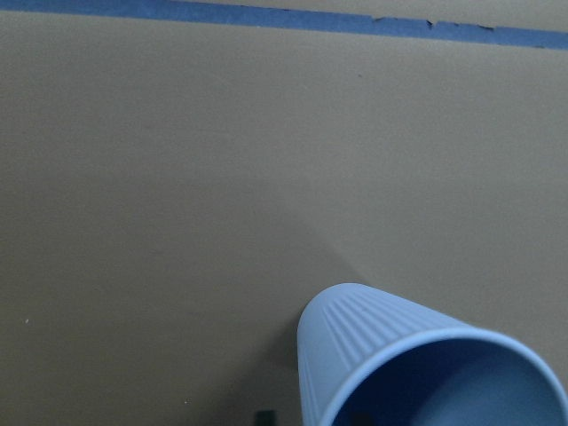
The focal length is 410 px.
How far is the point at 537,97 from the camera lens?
0.230 m

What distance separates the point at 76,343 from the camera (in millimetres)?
207

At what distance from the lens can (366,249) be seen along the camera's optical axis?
223 mm

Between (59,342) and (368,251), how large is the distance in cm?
16.5

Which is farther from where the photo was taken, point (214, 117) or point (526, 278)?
point (526, 278)

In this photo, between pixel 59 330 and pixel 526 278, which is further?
pixel 526 278

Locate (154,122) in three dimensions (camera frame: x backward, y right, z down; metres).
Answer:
(-0.205, -0.064, -0.046)

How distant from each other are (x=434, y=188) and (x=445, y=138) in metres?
0.028

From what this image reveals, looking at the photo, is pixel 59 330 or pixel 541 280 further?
pixel 541 280

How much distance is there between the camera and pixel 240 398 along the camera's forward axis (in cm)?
22.0

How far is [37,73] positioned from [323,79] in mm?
140

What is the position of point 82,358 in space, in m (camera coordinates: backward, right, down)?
(-0.208, -0.102, 0.072)

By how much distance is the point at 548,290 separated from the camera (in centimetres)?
23.8

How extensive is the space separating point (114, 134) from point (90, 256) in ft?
0.202

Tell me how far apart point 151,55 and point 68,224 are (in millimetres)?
93

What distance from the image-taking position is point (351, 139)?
0.219 metres

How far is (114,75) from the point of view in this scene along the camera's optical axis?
20.2cm

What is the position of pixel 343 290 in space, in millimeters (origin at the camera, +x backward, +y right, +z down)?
(-219, 31, 40)

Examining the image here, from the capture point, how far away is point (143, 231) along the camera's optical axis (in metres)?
0.208

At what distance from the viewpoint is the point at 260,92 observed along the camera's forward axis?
211mm

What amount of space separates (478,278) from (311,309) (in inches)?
3.84
